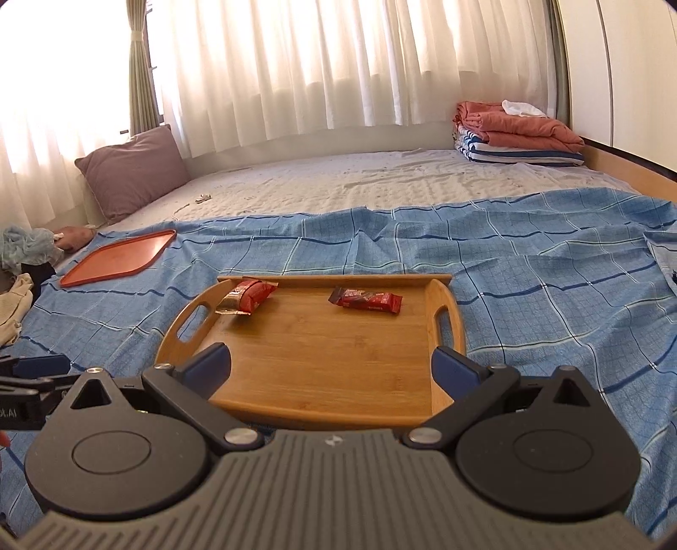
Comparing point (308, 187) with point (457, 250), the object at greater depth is point (308, 187).
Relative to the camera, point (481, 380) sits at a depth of 8.4 cm.
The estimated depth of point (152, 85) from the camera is 144.8 cm.
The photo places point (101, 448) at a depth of 4.2 cm.
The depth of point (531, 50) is 109.5 cm.
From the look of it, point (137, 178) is 130.2 cm from the camera.
